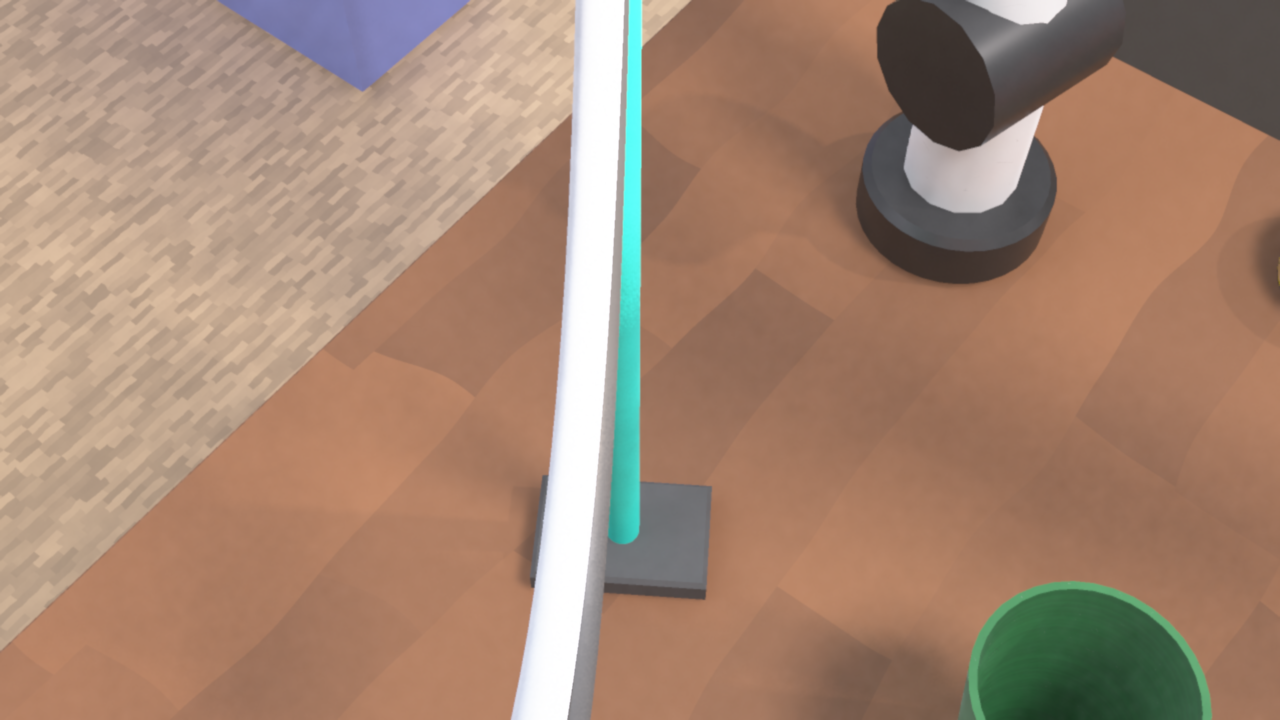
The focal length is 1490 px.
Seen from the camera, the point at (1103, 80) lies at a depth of 0.81 m.
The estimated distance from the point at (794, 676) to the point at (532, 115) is 1.17 m.
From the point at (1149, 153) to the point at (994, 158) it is 0.15 m.
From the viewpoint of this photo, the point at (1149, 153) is 0.79 m away.
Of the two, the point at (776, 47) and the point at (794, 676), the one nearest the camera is the point at (794, 676).
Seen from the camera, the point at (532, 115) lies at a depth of 1.71 m.
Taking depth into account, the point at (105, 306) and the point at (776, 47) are 0.98 m apart.
